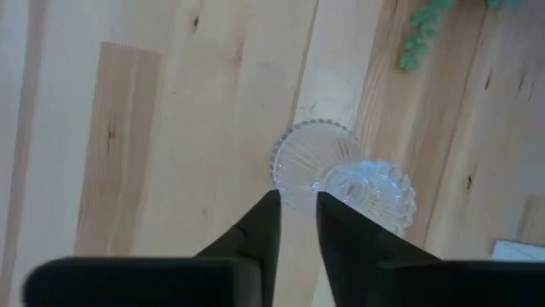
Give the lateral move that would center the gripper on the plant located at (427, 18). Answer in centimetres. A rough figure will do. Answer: The left/right displacement of the plant located at (427, 18) relative to the tool tip is 9 cm to the right.
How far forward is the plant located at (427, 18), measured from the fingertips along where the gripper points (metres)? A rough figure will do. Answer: Along the gripper's pointing direction, the plant located at (427, 18) lies ahead of the fingertips by 0.11 m.
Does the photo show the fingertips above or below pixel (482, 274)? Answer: In the photo, the fingertips are above pixel (482, 274).
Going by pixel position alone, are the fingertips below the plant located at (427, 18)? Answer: Yes.
